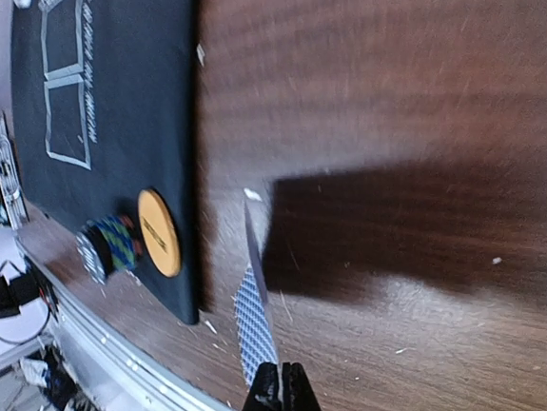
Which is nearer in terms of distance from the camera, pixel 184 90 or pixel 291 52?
pixel 291 52

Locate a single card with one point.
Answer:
[254,321]

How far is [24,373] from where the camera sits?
2.277ft

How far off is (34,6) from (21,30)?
6.1 centimetres

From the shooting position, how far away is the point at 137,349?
0.978 feet

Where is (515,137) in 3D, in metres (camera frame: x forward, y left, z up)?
(0.077, -0.072, 0.020)

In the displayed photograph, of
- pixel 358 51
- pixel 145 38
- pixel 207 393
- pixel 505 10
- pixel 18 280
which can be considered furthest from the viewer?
pixel 18 280

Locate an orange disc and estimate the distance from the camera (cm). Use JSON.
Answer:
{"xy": [159, 232], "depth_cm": 16.6}

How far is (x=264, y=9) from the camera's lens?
0.109 meters

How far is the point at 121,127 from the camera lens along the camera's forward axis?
0.180m

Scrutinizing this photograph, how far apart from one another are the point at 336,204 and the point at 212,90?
73 millimetres

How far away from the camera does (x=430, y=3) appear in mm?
78

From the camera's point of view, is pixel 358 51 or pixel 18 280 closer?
pixel 358 51

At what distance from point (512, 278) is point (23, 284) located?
716 mm

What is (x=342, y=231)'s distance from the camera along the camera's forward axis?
0.397 feet

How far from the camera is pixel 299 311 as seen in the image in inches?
5.78

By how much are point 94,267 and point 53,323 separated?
0.645 metres

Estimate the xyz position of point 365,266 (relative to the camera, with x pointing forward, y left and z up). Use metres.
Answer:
(0.120, -0.035, -0.024)

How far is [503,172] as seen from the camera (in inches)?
3.22
